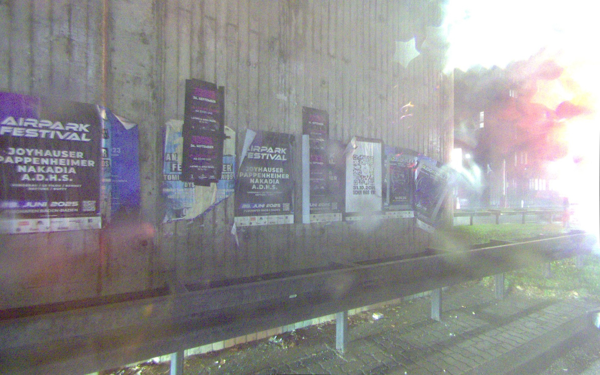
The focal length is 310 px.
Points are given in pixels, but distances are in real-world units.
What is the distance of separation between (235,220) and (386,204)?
1909 mm

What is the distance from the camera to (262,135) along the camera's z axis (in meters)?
2.83

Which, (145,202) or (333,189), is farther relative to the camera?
(333,189)

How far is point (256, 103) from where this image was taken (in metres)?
2.80

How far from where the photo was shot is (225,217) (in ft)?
8.67

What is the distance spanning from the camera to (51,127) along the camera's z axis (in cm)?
200

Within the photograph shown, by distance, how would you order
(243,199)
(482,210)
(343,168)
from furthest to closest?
1. (482,210)
2. (343,168)
3. (243,199)

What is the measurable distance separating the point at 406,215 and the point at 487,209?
1091 centimetres

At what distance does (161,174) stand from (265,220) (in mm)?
972

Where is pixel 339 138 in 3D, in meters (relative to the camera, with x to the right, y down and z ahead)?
(0.40, -0.53, 3.33)

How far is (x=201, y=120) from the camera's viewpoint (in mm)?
2526

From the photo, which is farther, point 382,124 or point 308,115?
point 382,124

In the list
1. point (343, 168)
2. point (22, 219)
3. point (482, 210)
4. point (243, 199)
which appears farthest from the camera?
point (482, 210)

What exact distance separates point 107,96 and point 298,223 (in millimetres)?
1858

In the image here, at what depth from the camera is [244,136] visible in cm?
273

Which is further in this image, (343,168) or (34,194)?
(343,168)

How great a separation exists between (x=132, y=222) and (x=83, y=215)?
1.00 ft

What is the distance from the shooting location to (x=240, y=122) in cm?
273

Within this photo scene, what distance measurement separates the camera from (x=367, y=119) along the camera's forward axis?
141 inches

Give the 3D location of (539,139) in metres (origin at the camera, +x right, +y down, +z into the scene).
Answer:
(39.23, -7.98, 50.80)

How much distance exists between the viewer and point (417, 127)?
4.04 meters

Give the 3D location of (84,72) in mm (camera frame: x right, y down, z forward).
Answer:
(-1493, -774, 2113)

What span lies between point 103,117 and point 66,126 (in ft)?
0.77
